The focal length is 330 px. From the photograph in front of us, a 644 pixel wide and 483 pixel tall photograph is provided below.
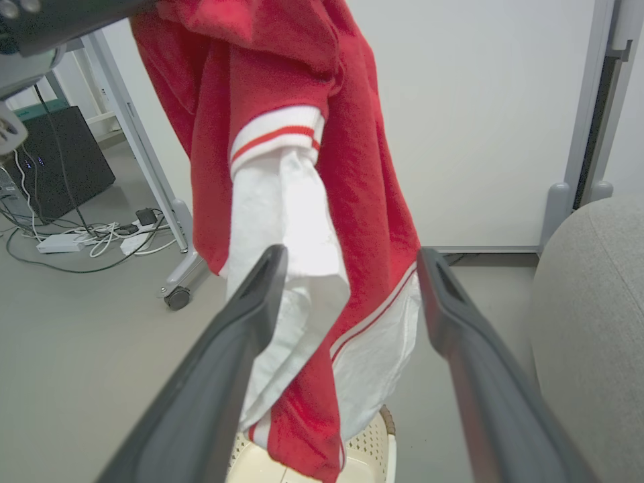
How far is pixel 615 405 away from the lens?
23.2 cm

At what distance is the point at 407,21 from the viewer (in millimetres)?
552

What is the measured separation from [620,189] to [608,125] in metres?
0.145

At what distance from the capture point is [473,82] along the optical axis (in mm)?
573

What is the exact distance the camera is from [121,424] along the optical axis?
25.76 inches

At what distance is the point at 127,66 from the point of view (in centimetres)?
75.6

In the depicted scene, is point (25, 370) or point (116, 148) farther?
point (116, 148)

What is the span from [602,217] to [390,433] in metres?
0.371

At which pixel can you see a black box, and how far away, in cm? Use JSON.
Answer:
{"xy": [85, 160], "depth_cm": 194.1}

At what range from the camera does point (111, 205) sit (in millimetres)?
1800

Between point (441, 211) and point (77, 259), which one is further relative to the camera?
point (77, 259)

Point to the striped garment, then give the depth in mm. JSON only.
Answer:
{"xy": [302, 201], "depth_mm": 109}

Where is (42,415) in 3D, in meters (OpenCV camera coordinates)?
(-0.591, 0.368, 0.713)

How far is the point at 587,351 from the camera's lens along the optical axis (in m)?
0.286

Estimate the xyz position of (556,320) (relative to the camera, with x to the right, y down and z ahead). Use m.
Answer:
(0.285, 0.098, 0.369)

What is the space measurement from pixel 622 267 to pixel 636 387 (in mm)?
126

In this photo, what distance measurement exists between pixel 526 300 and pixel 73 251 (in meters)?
1.600

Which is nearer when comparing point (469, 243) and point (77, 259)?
point (469, 243)

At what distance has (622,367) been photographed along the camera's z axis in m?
0.238
